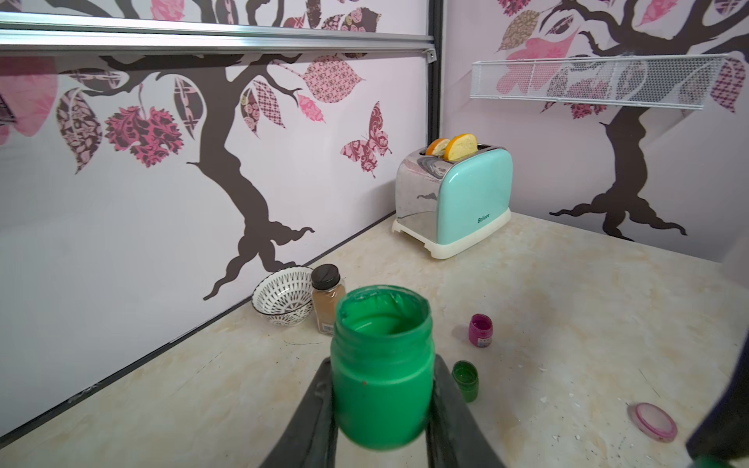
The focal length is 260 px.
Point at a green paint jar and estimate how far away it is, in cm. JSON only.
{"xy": [383, 345], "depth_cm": 6.7}
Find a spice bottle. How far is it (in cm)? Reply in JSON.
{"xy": [329, 289], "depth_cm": 38.5}
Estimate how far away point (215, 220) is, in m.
0.48
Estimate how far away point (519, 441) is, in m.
0.29
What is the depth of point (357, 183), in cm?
71.8
